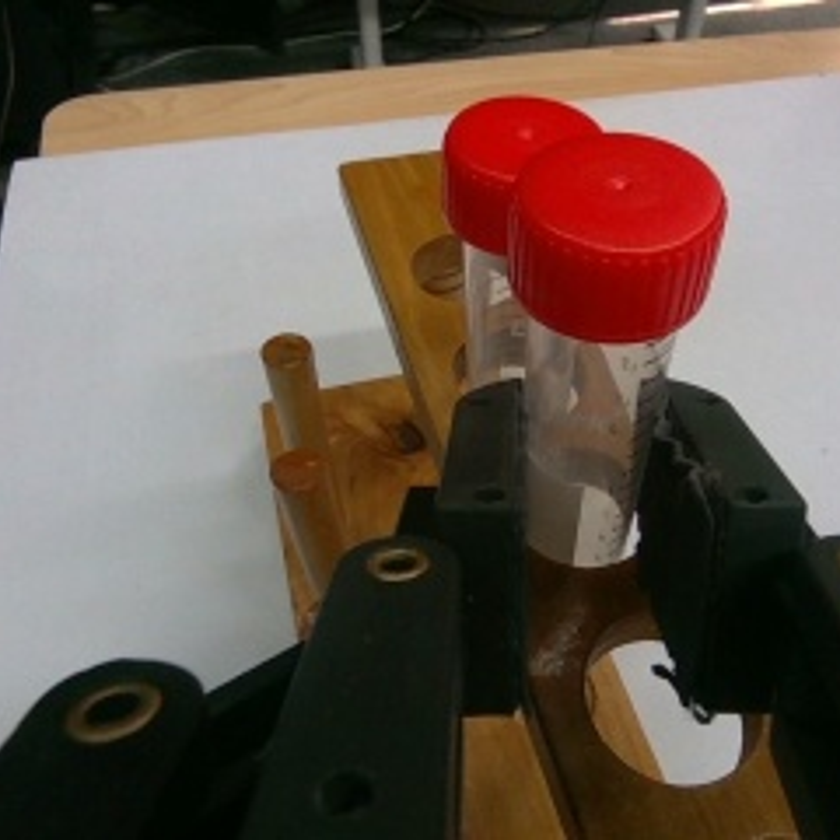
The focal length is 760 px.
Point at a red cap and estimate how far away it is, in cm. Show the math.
Location: (621, 197)
Endpoints: (514, 218), (716, 258)
Span in pixels = sqrt((716 - 514)^2 + (258 - 218)^2) = 206 px
Actual span: about 1.8 cm
Distance = focal length * actual span / span in pixels = 760 * 1.8 / 206 = 6.6 cm
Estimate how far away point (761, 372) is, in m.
0.259
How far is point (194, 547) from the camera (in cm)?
20.3
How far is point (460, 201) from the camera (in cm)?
8.2
